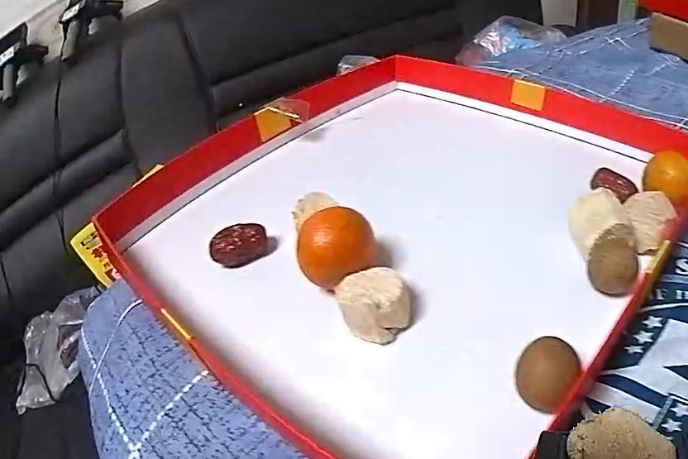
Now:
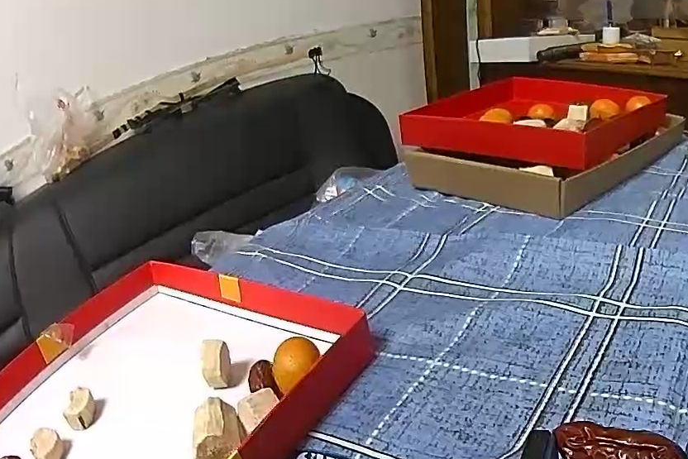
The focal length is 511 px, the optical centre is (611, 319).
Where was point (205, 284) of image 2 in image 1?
[486, 87]
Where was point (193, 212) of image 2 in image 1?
[331, 37]
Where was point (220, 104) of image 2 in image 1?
out of view
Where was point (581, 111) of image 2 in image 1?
out of view
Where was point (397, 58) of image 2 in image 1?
out of view
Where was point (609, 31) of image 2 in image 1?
out of view
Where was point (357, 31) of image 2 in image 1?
out of view
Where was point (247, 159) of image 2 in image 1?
out of view
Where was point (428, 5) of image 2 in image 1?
out of view
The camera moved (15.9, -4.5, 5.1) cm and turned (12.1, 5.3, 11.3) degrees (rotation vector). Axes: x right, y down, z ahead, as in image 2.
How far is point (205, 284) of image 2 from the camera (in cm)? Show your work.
In image 1: (486, 87)
Lens distortion: too large to triangulate
Depth ~ 29.0 cm
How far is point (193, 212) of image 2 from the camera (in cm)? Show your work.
In image 1: (331, 37)
Lens distortion: too large to triangulate
Depth ~ 83.4 cm
